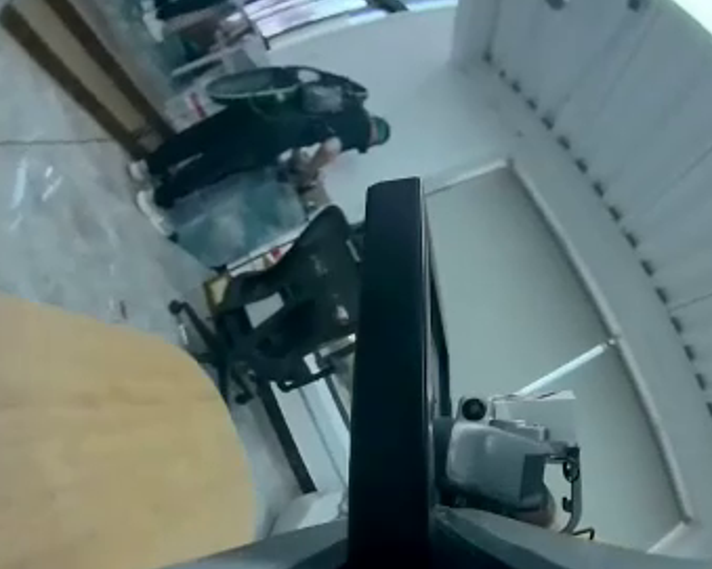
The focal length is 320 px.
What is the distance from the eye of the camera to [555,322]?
208.3 centimetres

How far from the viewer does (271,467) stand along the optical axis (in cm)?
157.6

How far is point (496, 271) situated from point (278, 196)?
160.2cm

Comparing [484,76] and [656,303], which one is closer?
[656,303]

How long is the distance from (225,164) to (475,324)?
1.855 meters

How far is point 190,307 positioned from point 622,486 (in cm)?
312.0

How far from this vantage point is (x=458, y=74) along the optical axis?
2.732 meters

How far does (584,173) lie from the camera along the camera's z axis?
2129 millimetres

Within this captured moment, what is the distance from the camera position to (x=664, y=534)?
131.3 centimetres

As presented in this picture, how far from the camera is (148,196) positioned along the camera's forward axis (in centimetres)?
159.8

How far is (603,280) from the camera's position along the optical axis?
6.357 ft

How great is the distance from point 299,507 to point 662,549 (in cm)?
288.9

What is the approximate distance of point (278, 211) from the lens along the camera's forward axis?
6.572 ft

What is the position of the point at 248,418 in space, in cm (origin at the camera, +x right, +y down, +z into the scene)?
(-62.7, 73.4, 167.5)

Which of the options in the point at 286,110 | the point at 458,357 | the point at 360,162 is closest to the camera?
the point at 286,110

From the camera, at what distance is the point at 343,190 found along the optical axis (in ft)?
8.001

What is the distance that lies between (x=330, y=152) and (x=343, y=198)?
2.200ft

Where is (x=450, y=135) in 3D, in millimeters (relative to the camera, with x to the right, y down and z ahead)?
(733, -1251, 2517)

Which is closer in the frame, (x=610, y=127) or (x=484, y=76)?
(x=610, y=127)

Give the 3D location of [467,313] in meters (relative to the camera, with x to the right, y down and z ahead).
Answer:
(0.801, 0.197, 2.206)

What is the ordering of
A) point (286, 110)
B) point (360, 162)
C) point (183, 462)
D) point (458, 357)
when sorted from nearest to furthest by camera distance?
point (183, 462) < point (286, 110) < point (458, 357) < point (360, 162)

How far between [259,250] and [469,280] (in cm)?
150.2

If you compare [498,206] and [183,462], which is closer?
[183,462]
